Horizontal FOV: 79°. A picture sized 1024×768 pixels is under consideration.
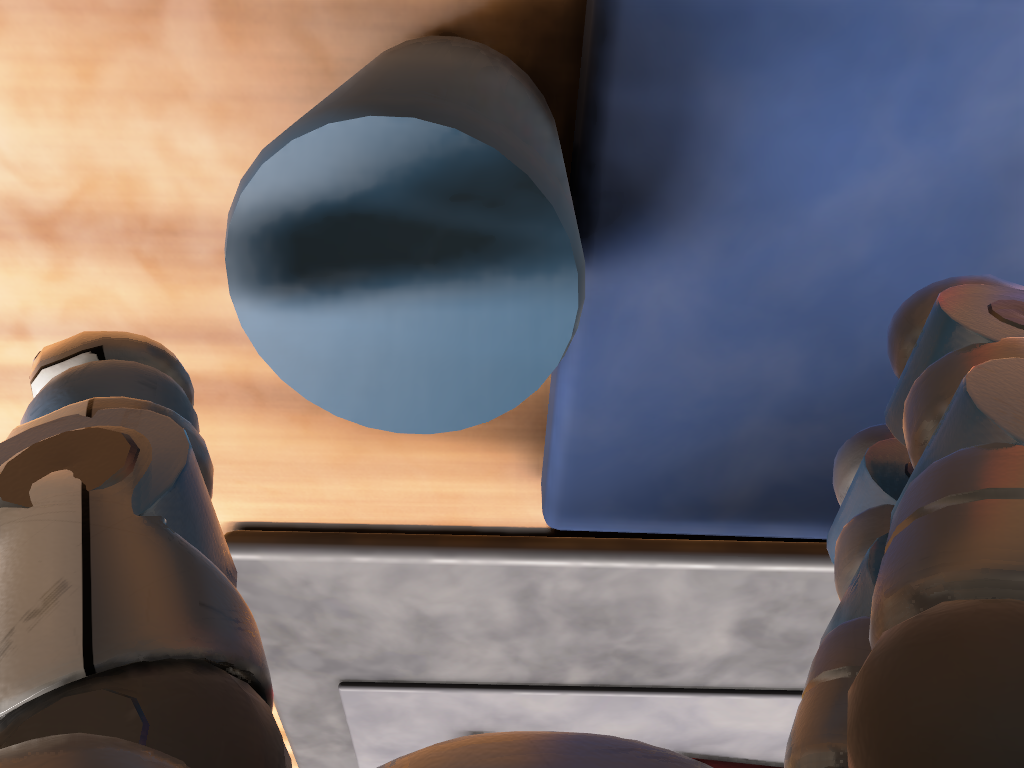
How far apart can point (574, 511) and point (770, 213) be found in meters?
0.14

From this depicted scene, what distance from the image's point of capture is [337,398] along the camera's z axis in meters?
0.15

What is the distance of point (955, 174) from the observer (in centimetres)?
18.8

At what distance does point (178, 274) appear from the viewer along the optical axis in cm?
24.7

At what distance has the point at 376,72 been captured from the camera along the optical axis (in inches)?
5.77

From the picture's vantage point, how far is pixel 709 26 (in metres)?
0.17

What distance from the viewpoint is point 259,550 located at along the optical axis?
1.051 ft

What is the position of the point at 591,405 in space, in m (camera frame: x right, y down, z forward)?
(0.031, 0.008, 0.240)

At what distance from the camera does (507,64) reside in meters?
0.19

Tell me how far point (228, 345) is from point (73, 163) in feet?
0.28

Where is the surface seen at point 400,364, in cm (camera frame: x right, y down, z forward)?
(-2.6, -0.5, 14.5)

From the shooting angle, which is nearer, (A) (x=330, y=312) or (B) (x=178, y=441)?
(B) (x=178, y=441)

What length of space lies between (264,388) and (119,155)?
10.6 centimetres

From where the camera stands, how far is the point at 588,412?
24.2 centimetres

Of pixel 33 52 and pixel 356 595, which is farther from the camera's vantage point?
pixel 356 595

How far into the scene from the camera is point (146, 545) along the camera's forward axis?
0.218 ft

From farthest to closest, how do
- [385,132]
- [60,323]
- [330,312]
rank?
[60,323], [330,312], [385,132]

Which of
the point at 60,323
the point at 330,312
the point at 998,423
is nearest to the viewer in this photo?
the point at 998,423

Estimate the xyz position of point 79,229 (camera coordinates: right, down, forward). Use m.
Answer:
(-0.165, -0.059, 0.237)

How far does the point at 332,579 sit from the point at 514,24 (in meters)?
0.27

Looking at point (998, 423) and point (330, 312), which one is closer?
point (998, 423)

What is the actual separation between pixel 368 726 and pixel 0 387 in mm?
291

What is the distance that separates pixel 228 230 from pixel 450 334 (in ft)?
0.17
